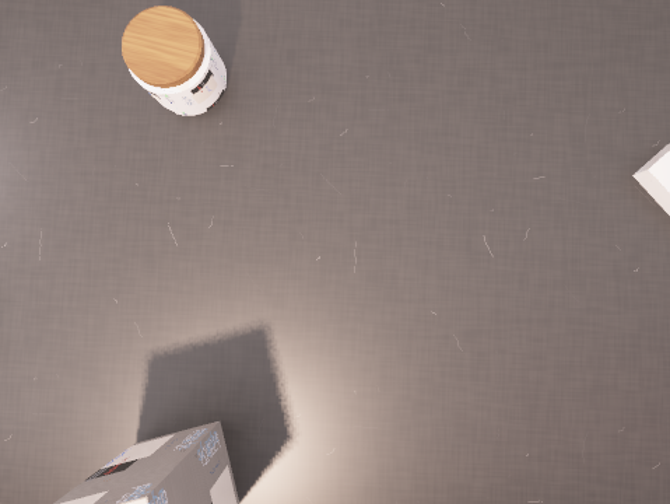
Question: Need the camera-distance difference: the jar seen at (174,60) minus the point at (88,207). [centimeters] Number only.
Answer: -9.4

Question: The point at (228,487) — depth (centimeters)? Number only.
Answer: 56.6

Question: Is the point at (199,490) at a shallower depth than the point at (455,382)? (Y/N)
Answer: Y

